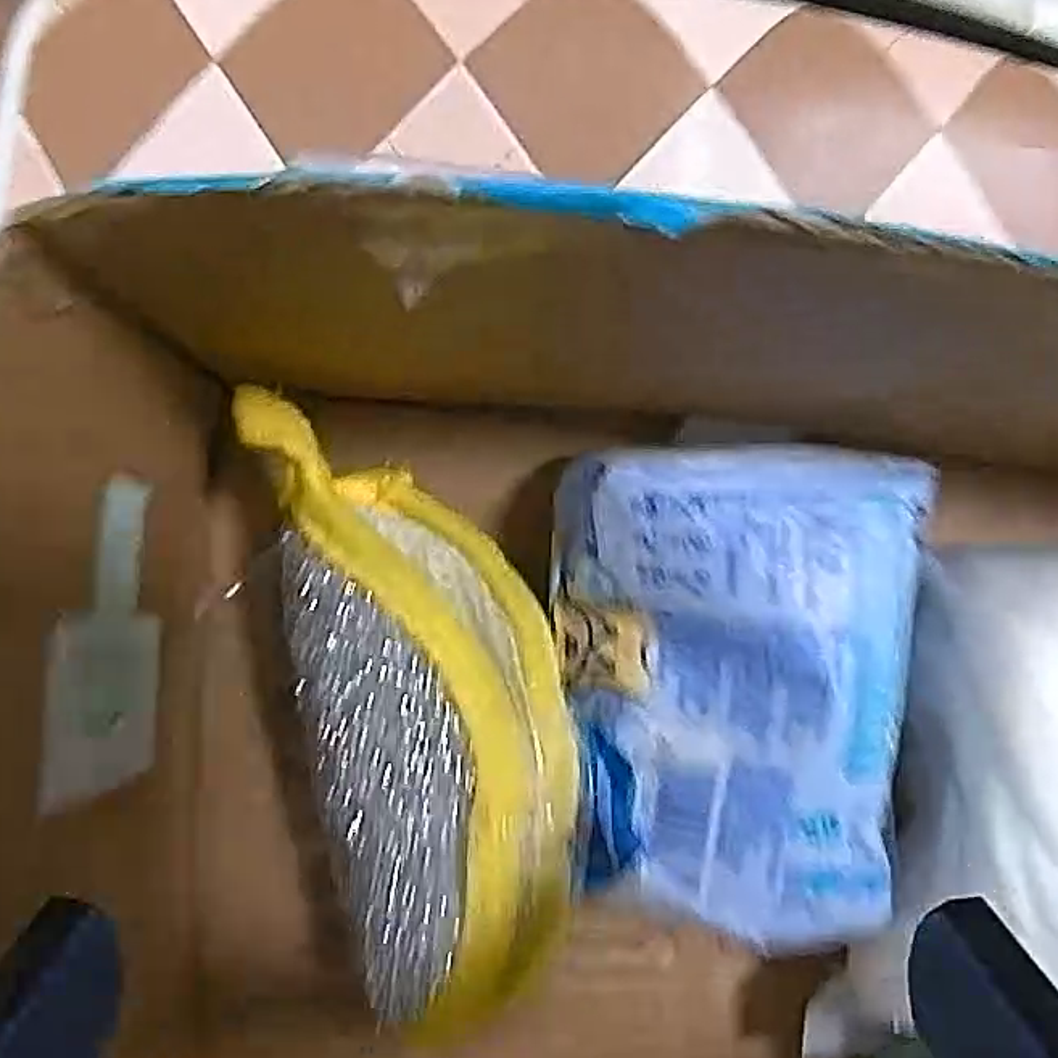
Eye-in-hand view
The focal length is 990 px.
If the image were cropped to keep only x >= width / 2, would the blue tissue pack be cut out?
no

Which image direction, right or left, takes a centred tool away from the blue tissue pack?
left

